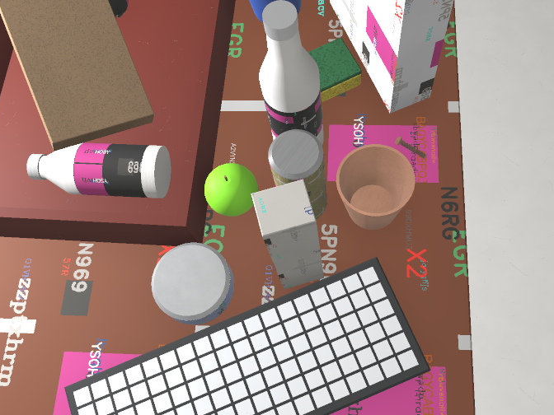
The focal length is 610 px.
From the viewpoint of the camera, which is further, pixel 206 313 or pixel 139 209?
pixel 139 209

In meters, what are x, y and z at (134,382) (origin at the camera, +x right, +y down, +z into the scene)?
(-0.147, 0.181, 0.640)

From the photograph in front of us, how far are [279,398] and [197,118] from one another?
309 millimetres

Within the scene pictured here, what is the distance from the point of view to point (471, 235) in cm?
133.0

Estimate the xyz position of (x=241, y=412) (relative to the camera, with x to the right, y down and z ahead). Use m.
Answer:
(-0.035, 0.206, 0.619)

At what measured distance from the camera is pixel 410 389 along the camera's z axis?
625 millimetres

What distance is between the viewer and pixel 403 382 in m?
0.626

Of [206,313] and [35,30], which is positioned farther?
[35,30]

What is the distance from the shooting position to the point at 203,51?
2.319 ft

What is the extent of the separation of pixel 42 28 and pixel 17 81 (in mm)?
142

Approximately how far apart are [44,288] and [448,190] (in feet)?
1.550

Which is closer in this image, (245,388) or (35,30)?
(245,388)

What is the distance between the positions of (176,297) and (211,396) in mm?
108

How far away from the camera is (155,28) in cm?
81.4

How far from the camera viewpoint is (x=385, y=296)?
644mm

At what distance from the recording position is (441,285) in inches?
25.94

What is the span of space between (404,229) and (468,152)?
2.586ft

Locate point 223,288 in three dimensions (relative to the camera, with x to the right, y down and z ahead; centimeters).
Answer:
(-5.6, 8.5, 64.7)

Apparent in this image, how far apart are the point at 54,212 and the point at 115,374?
0.181 metres

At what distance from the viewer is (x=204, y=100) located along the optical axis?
0.684 m

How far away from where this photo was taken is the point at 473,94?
4.759ft
